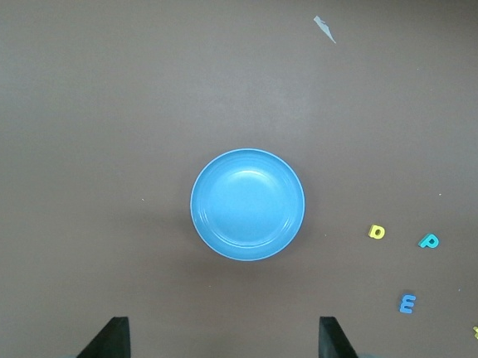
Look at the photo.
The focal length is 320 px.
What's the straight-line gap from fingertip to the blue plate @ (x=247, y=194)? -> roughly 414 mm
